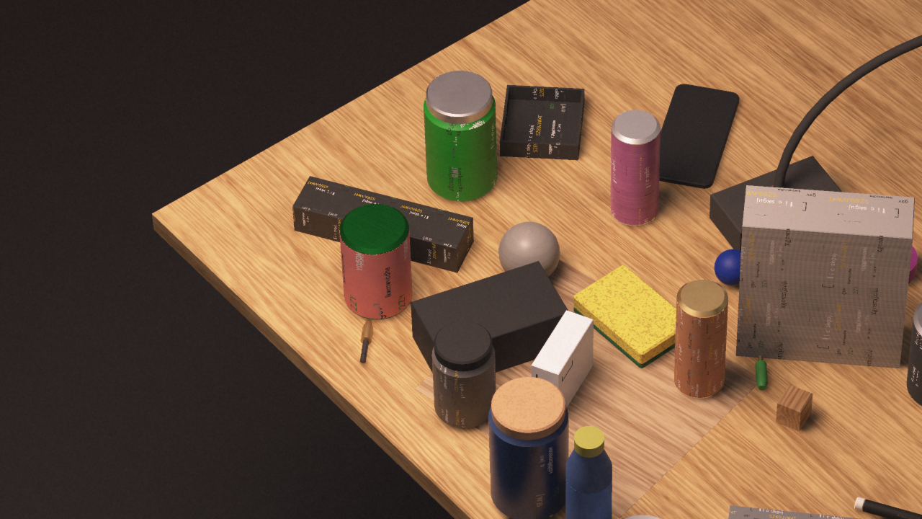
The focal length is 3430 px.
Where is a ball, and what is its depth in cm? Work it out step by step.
Position in the image: (529, 247)
Endpoints: (499, 244), (559, 251)
Apparent size = sqrt((559 - 499)^2 + (251 - 244)^2) = 60 px
Actual size ≈ 6.4 cm
Distance from the camera = focal length * actual size / apparent size = 3430 * 6.4 / 60 = 365.9 cm
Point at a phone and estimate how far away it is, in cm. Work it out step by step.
Position in the image: (695, 135)
Endpoints: (662, 125), (725, 145)
Apparent size = sqrt((725 - 662)^2 + (145 - 125)^2) = 66 px
Actual size ≈ 7.5 cm
Distance from the camera = focal length * actual size / apparent size = 3430 * 7.5 / 66 = 389.8 cm
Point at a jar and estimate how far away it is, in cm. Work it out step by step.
Position in the image: (463, 374)
Endpoints: (462, 321), (465, 427)
Apparent size = sqrt((465 - 462)^2 + (427 - 321)^2) = 106 px
Actual size ≈ 11.5 cm
Distance from the camera = focal length * actual size / apparent size = 3430 * 11.5 / 106 = 372.1 cm
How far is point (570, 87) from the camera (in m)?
3.932
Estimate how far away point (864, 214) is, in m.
3.505
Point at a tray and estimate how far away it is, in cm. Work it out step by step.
Position in the image: (542, 122)
Endpoints: (502, 120), (581, 124)
Apparent size = sqrt((581 - 502)^2 + (124 - 120)^2) = 79 px
Actual size ≈ 9.0 cm
Distance from the camera = focal length * actual size / apparent size = 3430 * 9.0 / 79 = 390.8 cm
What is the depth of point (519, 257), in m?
3.677
